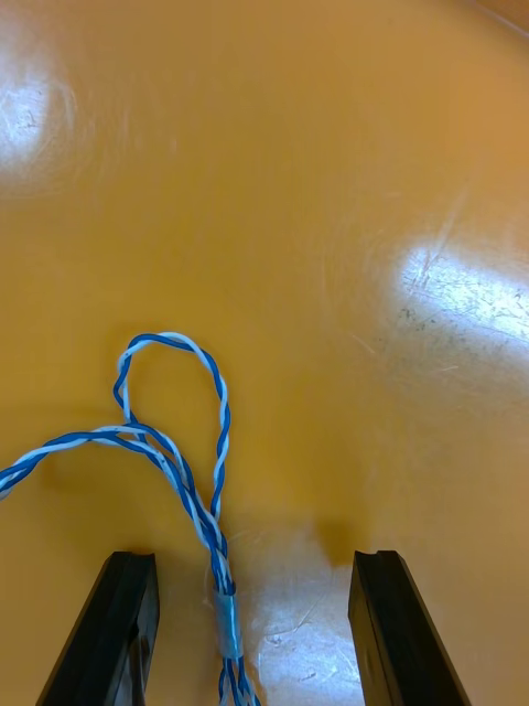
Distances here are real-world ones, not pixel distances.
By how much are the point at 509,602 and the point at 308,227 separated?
0.111 metres

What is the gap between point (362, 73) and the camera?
8.4cm

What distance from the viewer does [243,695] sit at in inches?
4.31

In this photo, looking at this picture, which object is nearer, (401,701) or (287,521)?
(401,701)

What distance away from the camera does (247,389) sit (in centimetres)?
9.4

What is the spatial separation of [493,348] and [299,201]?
0.055 meters

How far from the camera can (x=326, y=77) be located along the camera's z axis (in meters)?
0.083

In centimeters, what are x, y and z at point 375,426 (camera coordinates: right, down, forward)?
(2.7, 1.7, 9.9)

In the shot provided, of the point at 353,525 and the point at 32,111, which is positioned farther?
the point at 353,525

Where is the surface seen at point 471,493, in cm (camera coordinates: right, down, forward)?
(5.3, 3.5, 10.6)

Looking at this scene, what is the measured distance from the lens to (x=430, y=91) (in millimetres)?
86

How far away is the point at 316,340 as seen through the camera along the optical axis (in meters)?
0.093

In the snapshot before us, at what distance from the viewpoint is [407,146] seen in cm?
8.7

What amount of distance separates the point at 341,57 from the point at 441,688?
10.9cm

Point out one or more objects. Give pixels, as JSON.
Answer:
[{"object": "blue-and-white cable", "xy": [176, 463]}]

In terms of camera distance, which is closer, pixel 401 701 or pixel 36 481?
pixel 401 701

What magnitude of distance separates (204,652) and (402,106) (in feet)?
0.433

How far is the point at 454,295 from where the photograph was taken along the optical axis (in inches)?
3.73
